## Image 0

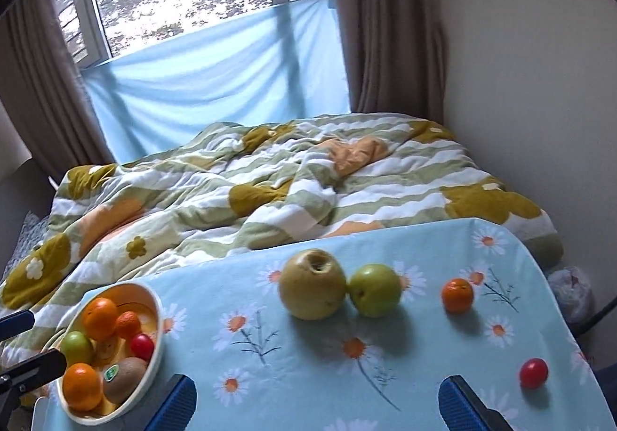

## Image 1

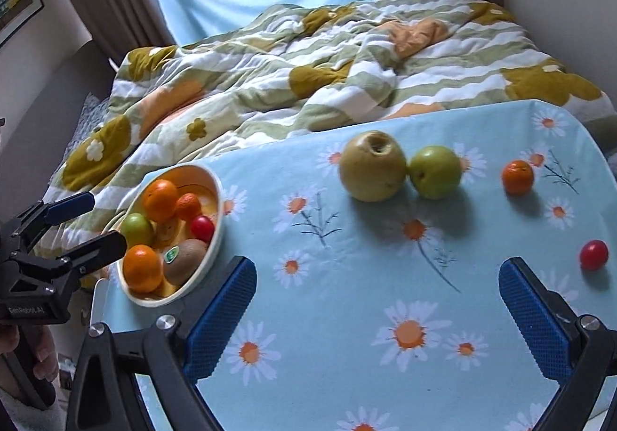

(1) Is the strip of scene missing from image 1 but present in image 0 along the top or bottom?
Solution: top
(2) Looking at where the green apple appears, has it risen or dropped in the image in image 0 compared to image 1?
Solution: dropped
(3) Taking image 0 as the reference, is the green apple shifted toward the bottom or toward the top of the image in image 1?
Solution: toward the top
